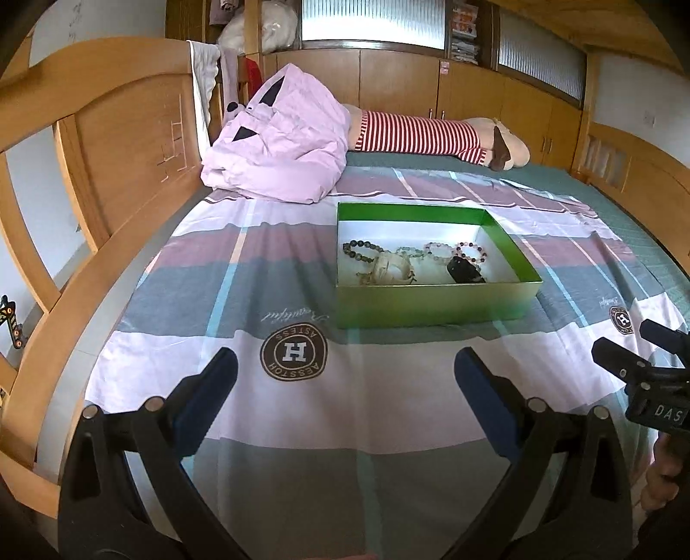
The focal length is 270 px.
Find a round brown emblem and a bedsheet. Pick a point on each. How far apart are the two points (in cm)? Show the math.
Round brown emblem: at (293, 354), depth ≈ 28.8 cm
Bedsheet: at (372, 455), depth ≈ 20.2 cm
Gap across the image ≈ 11.3 cm
Depth gap = 28.8 − 20.2 = 8.6 cm
Straight-line distance = √(gap across the image² + depth gap²) = √(11.3² + 8.6²) = 14.2 cm
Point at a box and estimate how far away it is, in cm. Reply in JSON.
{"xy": [391, 226], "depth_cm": 45.2}
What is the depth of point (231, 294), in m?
0.360
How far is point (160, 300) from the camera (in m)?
0.345
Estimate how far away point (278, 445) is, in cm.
20.7
